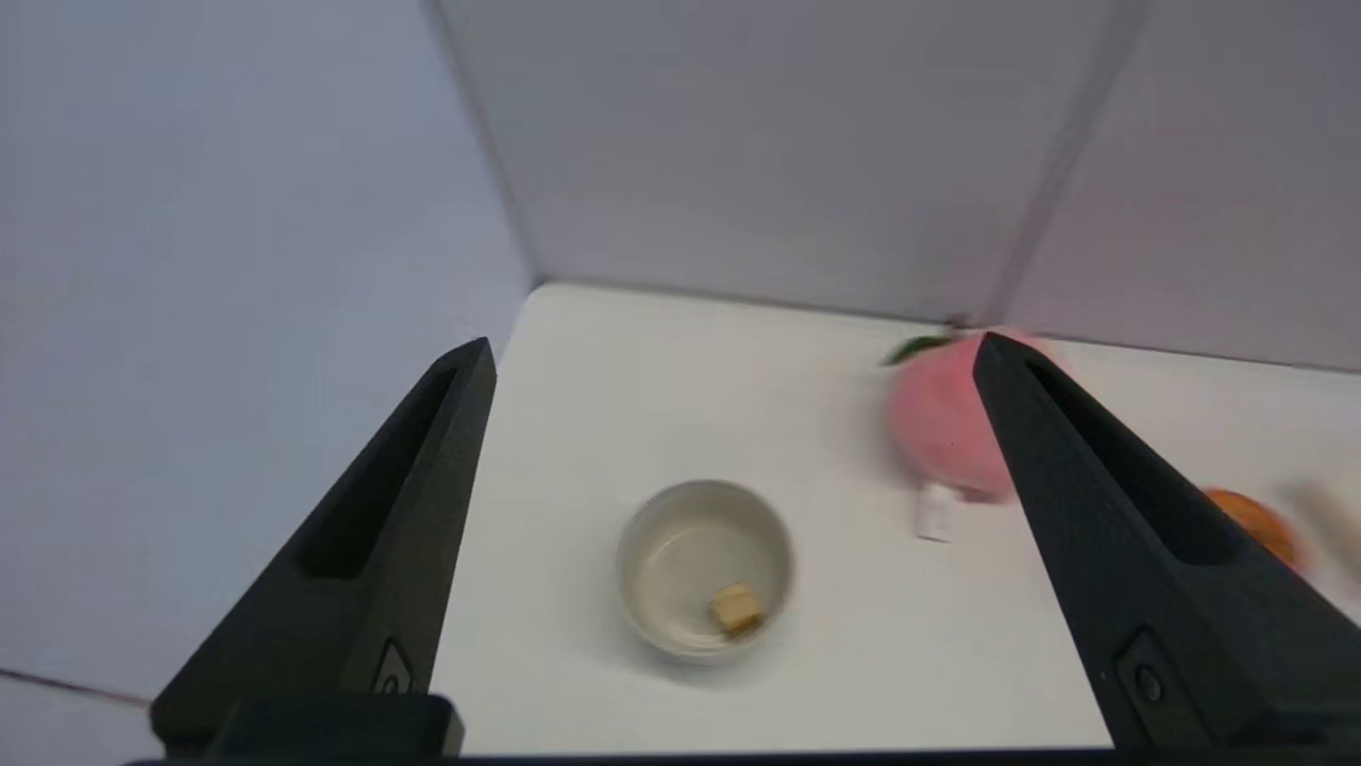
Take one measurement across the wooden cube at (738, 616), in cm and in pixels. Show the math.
Physical span ≈ 3.2 cm
Edges: (724, 587), (747, 633)
Span in pixels = √((747 − 724)² + (633 − 587)²) = 51 px
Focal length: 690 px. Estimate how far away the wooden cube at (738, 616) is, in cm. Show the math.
Distance from the camera = focal length × physical span ÷ span in pixels = 690 × 3.2 ÷ 51 = 43.3 cm
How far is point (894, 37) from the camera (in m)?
0.384
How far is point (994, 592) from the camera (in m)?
0.454
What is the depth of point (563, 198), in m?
0.555
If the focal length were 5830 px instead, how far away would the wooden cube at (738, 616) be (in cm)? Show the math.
Distance from the camera = focal length × physical span ÷ span in pixels = 5830 × 3.2 ÷ 51 = 365.8 cm
